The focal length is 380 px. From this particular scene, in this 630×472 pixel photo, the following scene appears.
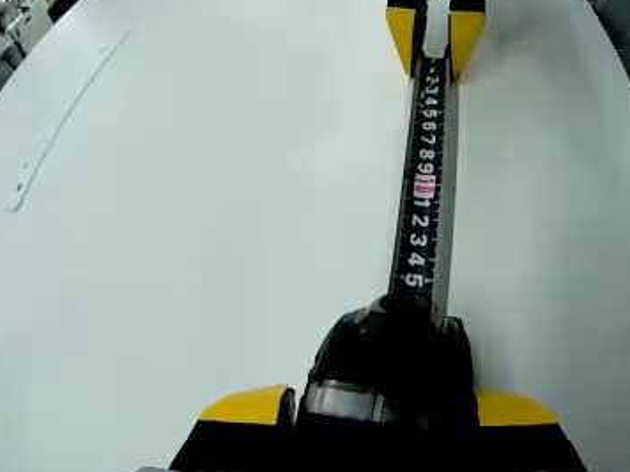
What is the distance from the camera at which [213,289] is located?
0.691 ft

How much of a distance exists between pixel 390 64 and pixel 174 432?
0.922 feet

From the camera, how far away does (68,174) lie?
1.070 feet

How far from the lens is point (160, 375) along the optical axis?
0.641 feet

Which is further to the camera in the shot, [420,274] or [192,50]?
[192,50]

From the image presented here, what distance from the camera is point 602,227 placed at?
0.16 m

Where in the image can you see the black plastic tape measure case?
(383, 435)

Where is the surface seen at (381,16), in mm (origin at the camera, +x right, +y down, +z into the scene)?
(51, -195, 288)

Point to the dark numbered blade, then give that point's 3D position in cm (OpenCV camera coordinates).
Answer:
[423,170], at (6.0, -3.7, 20.1)

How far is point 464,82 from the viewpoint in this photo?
226 mm

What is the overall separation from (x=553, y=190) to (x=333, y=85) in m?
0.17

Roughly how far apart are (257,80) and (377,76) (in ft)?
0.33

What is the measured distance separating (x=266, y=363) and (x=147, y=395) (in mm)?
82

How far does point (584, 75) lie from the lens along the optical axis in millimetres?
201

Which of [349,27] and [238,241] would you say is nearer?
[238,241]

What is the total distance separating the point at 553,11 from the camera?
0.24 metres

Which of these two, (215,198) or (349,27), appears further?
(349,27)

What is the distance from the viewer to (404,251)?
0.18 metres

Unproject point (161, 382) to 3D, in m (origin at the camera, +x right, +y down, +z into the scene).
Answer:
(-0.092, 0.084, 0.193)
